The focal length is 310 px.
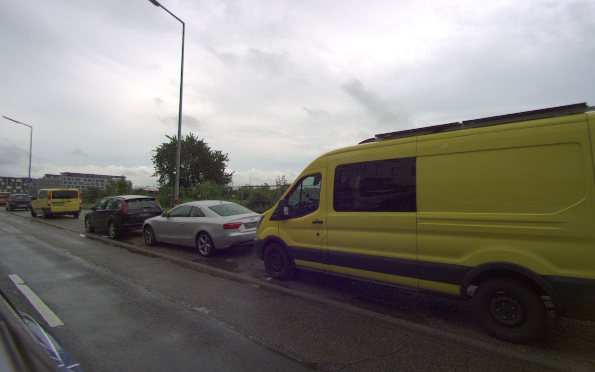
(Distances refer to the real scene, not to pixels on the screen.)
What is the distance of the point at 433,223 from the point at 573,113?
5.81 feet

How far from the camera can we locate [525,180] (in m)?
3.32

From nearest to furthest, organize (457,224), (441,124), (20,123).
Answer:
1. (457,224)
2. (441,124)
3. (20,123)

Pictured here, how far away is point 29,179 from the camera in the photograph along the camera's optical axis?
1277 inches

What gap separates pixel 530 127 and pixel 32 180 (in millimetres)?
41551

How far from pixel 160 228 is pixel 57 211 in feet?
48.7

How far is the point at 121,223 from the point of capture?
35.9 ft

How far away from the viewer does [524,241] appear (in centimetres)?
331

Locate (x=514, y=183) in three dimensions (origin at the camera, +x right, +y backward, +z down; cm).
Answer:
(243, -338, -1)

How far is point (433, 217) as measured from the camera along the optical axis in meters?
3.93

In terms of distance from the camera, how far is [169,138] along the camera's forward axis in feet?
168

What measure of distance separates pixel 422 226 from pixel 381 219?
566mm

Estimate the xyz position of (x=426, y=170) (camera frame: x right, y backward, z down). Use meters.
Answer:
(1.73, -3.99, -0.19)

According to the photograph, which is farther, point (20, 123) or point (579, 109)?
point (20, 123)

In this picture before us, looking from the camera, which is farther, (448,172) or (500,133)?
(448,172)

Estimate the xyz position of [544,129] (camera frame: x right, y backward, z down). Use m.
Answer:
(2.64, -3.24, -0.56)

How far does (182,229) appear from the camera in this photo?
27.5 feet

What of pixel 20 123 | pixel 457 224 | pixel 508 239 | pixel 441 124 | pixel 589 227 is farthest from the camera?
pixel 20 123

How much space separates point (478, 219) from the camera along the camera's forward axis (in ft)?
11.7

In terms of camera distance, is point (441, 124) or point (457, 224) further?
point (441, 124)

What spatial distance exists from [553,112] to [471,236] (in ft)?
5.00

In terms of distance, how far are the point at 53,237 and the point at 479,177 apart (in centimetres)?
1357

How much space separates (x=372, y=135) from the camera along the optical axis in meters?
4.70
